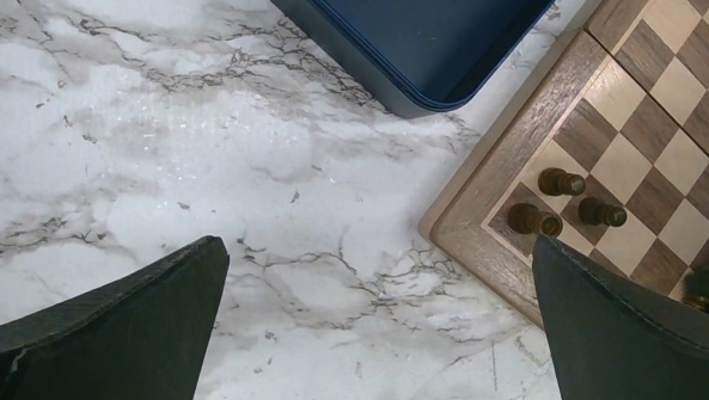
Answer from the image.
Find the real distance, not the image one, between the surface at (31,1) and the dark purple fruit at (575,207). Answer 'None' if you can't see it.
None
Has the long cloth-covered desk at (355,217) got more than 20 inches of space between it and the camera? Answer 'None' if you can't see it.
None
